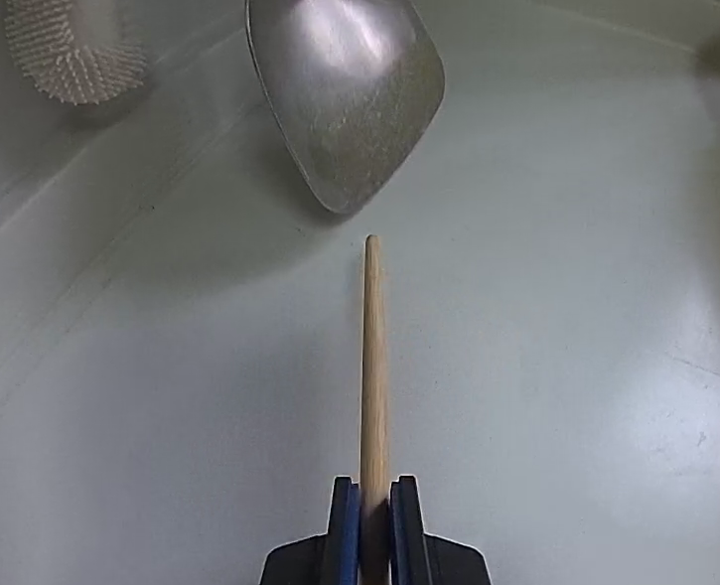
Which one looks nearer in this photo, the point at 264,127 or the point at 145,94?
the point at 145,94

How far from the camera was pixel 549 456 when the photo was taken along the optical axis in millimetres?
153

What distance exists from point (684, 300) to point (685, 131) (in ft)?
0.401

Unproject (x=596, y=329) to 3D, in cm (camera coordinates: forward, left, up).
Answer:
(18.2, -7.4, -1.1)

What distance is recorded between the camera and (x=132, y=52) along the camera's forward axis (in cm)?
17.2

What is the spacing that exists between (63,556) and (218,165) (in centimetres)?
16.8

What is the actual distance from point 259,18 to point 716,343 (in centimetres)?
17.8

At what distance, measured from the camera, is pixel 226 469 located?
0.513ft

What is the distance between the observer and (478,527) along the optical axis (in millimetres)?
140

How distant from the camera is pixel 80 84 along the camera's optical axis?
167 mm

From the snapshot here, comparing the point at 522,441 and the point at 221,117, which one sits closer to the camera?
the point at 522,441

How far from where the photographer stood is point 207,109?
24.0cm

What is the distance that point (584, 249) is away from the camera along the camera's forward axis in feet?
0.681

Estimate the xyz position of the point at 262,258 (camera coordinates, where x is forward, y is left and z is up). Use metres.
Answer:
(0.212, 0.034, 0.012)

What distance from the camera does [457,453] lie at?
0.156m

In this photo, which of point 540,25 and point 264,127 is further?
point 540,25

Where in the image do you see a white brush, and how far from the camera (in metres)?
[65,46], 0.159 metres

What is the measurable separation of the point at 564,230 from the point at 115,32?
6.60 inches

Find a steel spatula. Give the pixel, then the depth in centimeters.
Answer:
[344,76], 17.5 centimeters

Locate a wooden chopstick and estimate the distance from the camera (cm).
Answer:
(371, 353), 15.7 cm
